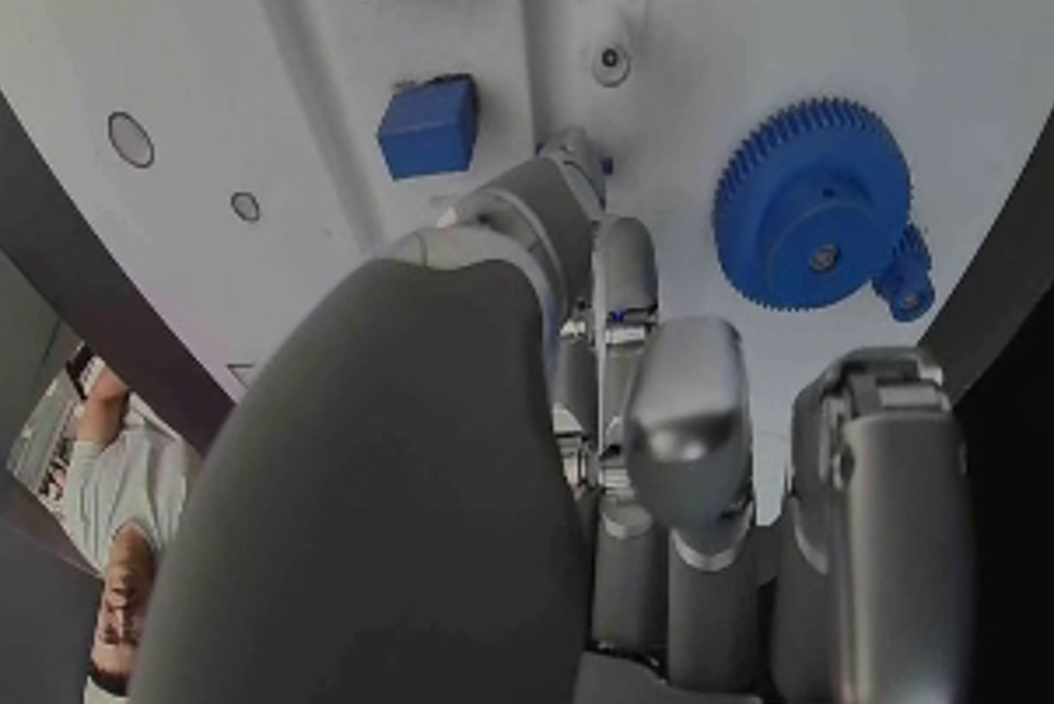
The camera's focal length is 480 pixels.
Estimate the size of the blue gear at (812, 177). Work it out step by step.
Real size ≈ 5.1 cm
Opposite edges: (812, 103), (812, 306)
Size in the image = 306 − 103 = 203 px
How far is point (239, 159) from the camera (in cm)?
13.8
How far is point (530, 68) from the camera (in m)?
0.110
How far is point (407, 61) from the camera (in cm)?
11.0
